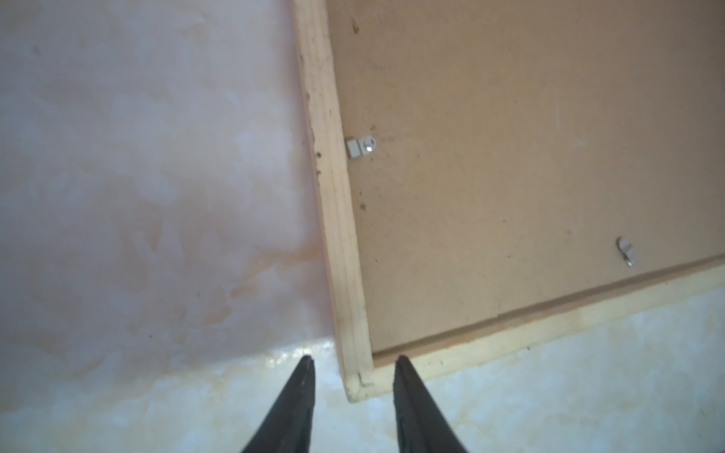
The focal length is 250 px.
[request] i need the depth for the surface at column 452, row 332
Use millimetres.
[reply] 143 millimetres
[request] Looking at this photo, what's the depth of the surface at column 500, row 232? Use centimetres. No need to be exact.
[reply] 15 centimetres
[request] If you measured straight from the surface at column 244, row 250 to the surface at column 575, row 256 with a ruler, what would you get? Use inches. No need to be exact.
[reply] 8 inches
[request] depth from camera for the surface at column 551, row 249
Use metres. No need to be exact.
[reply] 0.15 metres
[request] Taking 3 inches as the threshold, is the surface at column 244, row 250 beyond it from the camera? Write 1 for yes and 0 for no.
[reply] 1
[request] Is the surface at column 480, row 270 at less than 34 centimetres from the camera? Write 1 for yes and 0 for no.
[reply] 1
